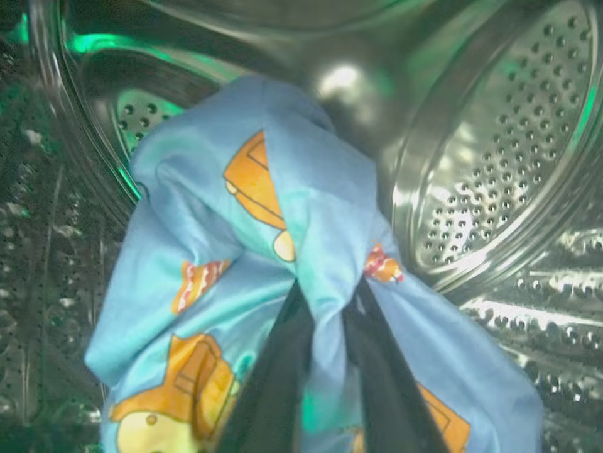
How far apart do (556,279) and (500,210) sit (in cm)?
8.6

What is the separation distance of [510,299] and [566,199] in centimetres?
11.6

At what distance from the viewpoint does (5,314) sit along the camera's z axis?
0.729 ft

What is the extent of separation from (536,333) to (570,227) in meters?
0.109

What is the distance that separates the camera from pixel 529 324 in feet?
0.907

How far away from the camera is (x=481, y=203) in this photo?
0.305 metres

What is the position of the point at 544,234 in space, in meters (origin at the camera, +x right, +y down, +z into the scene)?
(0.250, 0.009, 0.288)

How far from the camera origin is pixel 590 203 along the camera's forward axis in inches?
10.07

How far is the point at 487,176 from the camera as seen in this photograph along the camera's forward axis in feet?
0.949

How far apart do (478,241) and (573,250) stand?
0.288ft

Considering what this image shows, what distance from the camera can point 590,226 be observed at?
258mm

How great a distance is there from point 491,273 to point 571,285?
78 millimetres

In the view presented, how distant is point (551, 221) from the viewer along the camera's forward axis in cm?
28.3

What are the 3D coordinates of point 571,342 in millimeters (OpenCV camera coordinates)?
(233, 102, 237)

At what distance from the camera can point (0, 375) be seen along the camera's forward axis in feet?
0.671

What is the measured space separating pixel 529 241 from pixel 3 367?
1.451ft

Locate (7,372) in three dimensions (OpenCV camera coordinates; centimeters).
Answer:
(-18.5, 9.2, 20.6)

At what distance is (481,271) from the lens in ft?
1.082
